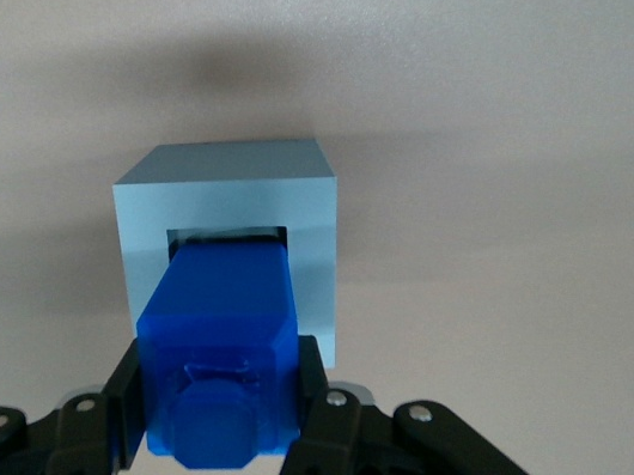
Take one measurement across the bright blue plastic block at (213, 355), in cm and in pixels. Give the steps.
Actual size ≈ 4.5 cm
Edges: (141, 360), (297, 351)
Size in the image = √((297 − 141)² + (360 − 351)²) = 156 px
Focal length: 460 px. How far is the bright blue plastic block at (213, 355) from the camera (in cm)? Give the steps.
Distance from the camera = focal length × actual size / size in the image = 460 × 4.5 / 156 = 13.3 cm
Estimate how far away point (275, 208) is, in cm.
18.8
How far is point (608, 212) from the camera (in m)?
0.267
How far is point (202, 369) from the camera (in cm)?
13.0
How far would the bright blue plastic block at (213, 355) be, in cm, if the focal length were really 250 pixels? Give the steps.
Distance from the camera = focal length × actual size / size in the image = 250 × 4.5 / 156 = 7.2 cm
